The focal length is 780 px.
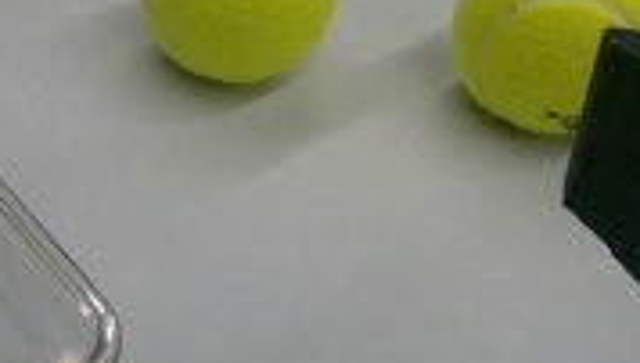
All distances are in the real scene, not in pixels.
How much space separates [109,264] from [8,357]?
37mm

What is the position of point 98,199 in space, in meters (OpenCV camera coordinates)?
(-0.064, 0.006, 0.222)

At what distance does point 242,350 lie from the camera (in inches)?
7.83

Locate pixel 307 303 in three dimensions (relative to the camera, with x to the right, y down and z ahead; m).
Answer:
(-0.004, 0.032, 0.214)

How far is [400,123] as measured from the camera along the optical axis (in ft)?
0.907

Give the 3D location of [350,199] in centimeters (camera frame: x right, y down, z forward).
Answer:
(0.8, 0.5, 24.6)

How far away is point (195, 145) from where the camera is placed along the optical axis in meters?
0.246

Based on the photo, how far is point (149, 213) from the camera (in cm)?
22.3

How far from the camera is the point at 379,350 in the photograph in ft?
0.686

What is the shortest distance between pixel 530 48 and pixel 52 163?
0.488 ft

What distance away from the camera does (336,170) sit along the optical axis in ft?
0.829

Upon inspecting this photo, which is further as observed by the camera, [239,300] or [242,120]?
[242,120]

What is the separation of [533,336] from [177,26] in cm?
13.3

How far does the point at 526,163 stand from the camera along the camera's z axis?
0.276m

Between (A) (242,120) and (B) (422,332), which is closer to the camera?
(B) (422,332)

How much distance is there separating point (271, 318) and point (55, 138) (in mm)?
88

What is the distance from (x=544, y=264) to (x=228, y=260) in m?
0.092

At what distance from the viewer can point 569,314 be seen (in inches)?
9.17

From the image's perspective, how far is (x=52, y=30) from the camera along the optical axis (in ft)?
0.890

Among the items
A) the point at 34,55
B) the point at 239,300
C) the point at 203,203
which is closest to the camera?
the point at 239,300

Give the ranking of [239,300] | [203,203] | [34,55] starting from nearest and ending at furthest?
1. [239,300]
2. [203,203]
3. [34,55]

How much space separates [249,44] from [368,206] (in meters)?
0.061
